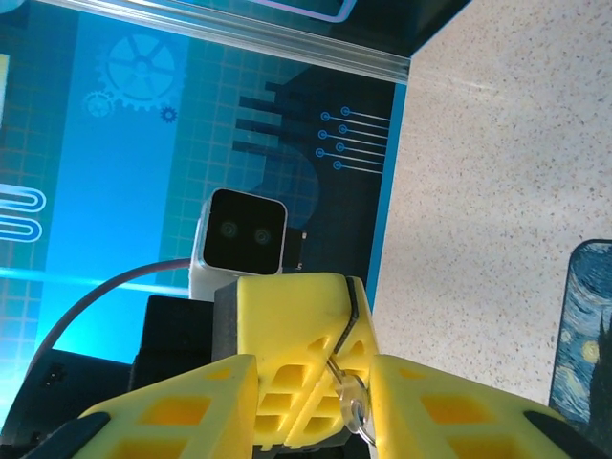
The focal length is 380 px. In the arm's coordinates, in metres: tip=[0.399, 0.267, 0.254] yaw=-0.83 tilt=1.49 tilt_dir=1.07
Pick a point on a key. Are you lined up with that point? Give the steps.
Key: at (351, 394)
Where the gripper would land if it went straight down: right of the picture
Gap right in the picture ≈ -0.016 m
Gap up in the picture ≈ 0.002 m
Picture right, in the arm's axes = (cos(yaw), sin(yaw)) = (cos(-0.83), sin(-0.83)) = (0.675, -0.738)
Picture up, in the arm's axes = (-sin(yaw), cos(yaw)) = (0.738, 0.675)
Move = gap right × picture right + gap up × picture up = -0.016 × (0.675, -0.738) + 0.002 × (0.738, 0.675) = (-0.009, 0.013) m
Target = tip + move = (0.399, 0.267) + (-0.009, 0.013) = (0.390, 0.280) m
Distance to move = √((-0.009)² + 0.013²) = 0.016 m
Lined up (within 0.02 m)? 0.016 < 0.02, so yes
